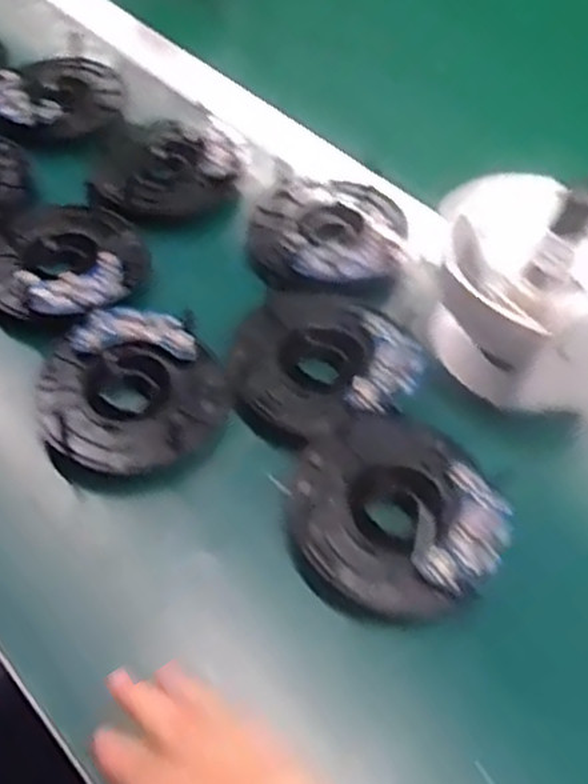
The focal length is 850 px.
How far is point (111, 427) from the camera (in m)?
0.453
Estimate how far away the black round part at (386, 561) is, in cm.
41.6
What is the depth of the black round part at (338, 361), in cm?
47.2
